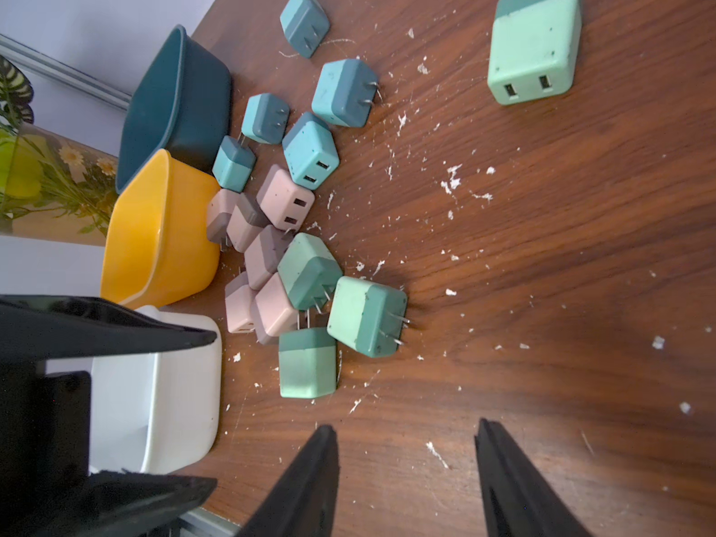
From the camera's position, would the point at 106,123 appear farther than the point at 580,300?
Yes

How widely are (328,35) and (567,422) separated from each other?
0.38 m

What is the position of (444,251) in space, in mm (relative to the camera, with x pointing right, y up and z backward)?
(58, 10, -193)

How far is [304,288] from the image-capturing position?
0.24 metres

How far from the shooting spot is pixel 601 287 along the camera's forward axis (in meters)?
0.13

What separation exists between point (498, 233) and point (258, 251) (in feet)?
0.71

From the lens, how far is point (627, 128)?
0.13 metres

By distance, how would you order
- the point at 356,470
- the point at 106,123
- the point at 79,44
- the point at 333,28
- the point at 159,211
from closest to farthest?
1. the point at 356,470
2. the point at 333,28
3. the point at 159,211
4. the point at 79,44
5. the point at 106,123

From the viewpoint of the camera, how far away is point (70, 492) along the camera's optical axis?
155mm

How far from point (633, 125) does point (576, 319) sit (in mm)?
92

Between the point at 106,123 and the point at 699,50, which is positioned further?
the point at 106,123

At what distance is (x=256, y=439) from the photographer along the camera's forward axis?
0.30 meters

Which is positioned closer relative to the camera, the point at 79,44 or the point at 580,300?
the point at 580,300

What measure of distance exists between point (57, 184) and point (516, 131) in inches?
25.83

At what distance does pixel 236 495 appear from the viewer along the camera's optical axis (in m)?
0.31

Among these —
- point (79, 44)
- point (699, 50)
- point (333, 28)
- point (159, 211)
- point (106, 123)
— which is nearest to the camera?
point (699, 50)

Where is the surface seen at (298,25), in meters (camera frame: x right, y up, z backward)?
(-0.058, 0.228, -0.316)

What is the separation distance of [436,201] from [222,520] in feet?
1.16

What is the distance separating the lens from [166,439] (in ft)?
1.00

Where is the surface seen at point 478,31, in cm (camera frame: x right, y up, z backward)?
(8.4, 15.3, -20.1)

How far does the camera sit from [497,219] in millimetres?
171

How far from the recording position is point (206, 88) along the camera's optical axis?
0.43 meters

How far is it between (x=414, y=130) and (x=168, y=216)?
11.35 inches
